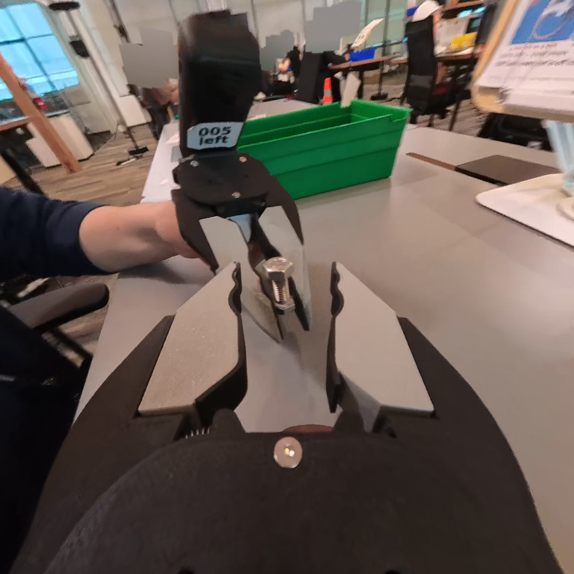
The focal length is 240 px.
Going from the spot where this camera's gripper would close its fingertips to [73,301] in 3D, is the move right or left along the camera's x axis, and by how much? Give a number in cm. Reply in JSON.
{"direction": "left", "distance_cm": 35.9}

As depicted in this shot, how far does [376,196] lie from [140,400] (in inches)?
17.01

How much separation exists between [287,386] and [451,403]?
14.4cm

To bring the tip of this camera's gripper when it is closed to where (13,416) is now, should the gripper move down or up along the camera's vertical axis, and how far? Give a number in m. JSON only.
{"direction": "down", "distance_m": 0.129}

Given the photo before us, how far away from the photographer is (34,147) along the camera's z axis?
3926mm

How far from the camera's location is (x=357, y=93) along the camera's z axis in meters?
3.851

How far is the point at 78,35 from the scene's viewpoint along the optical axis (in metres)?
4.031

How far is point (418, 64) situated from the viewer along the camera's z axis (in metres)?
2.192

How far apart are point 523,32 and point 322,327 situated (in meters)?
0.374

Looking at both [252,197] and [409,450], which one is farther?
[252,197]

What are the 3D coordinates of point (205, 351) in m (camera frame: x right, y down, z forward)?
(-0.026, 0.021, 0.077)

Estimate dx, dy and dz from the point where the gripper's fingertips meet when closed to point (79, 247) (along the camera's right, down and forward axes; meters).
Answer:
(-0.265, -0.036, 0.154)

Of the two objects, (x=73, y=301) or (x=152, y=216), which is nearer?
(x=152, y=216)

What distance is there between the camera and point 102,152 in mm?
4781

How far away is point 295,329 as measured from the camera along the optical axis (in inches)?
9.07

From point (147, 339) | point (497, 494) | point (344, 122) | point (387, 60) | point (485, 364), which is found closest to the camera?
point (497, 494)

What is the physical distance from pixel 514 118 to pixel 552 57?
7.060 feet

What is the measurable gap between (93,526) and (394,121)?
495mm

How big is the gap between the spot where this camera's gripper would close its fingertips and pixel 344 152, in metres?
0.331

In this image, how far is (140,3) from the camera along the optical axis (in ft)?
15.415

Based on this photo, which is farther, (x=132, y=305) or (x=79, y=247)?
(x=79, y=247)

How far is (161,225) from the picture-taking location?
25.2 centimetres

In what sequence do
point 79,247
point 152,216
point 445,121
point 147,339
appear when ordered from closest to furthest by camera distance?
point 147,339 < point 152,216 < point 79,247 < point 445,121

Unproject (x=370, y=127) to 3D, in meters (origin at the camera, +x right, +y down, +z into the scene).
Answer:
(0.131, -0.248, 0.375)

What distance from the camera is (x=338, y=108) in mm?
528

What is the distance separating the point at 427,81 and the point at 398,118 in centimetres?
256.9

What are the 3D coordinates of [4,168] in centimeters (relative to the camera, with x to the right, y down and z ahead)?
(-421.4, -176.1, 358.7)
